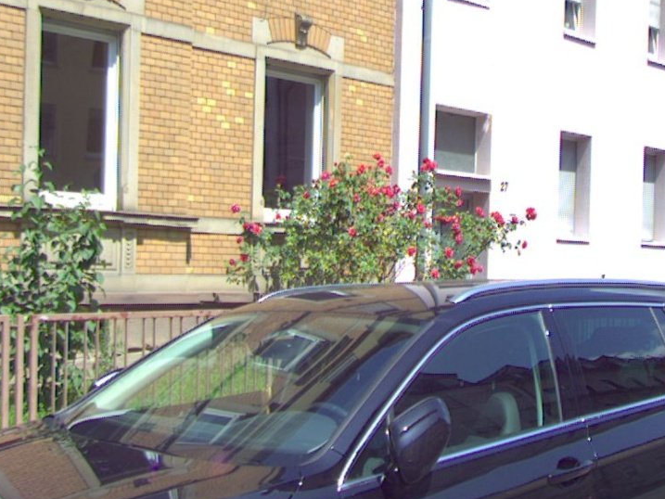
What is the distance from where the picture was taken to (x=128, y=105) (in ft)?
31.1

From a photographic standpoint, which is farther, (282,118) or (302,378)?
(282,118)

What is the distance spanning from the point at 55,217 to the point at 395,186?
12.9ft

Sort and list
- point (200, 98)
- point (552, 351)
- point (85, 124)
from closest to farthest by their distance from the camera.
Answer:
point (552, 351)
point (200, 98)
point (85, 124)

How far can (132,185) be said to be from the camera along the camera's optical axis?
31.2 feet

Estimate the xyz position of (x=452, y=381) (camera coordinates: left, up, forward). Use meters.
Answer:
(-0.62, -0.66, 4.76)

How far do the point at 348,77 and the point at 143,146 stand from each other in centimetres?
315

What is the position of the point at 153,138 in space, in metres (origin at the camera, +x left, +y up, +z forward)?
(1.89, 1.13, 9.68)

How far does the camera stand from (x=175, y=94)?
9860mm

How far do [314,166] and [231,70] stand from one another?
174 cm

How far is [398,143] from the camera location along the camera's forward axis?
12.1 metres

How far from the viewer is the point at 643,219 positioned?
1607cm

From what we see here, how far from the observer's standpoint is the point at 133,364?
3656 mm

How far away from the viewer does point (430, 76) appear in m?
12.3

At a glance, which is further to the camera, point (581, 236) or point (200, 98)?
point (581, 236)

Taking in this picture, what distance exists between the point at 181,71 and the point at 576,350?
295 inches

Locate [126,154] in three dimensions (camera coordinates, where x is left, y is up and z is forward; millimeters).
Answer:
(2138, 948, 9481)

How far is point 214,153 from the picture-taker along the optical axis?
10.3 metres

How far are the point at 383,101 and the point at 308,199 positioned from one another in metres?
2.48

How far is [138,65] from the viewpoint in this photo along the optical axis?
955 centimetres

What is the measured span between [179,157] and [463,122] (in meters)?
5.03

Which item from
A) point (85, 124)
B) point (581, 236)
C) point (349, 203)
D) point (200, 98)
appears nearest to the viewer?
point (349, 203)

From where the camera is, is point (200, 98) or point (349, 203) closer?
point (349, 203)
